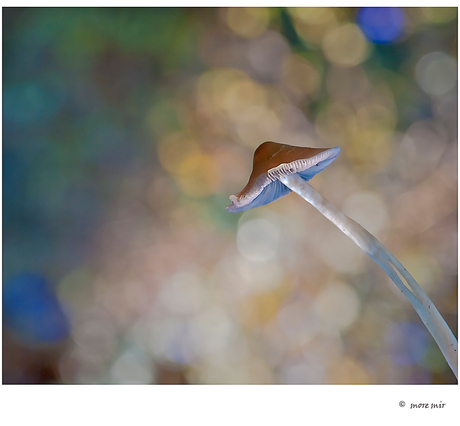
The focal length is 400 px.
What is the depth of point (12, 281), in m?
0.108
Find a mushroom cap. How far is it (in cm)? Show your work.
Position in the image: (277, 168)
Edges: (226, 207), (337, 146)
Span in pixels = √((337 − 226)² + (207 − 146)²) = 127 px
Actual span ≈ 2.3 cm
Distance = focal length × actual span / span in pixels = 400 × 2.3 / 127 = 7.2 cm
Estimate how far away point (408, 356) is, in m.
0.107
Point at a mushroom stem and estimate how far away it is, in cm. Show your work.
Position in the image: (386, 266)
Edges: (296, 174), (456, 376)
Span in pixels = √((456 − 296)² + (376 − 174)²) = 258 px
Actual span ≈ 4.4 cm
Distance = focal length × actual span / span in pixels = 400 × 4.4 / 258 = 6.8 cm
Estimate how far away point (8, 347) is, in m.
0.107
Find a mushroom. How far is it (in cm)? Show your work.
Position in the image: (294, 178)
Edges: (256, 150), (456, 340)
Span in pixels = √((456 − 256)² + (340 − 150)²) = 276 px
Actual span ≈ 4.9 cm
Distance = focal length × actual span / span in pixels = 400 × 4.9 / 276 = 7.1 cm
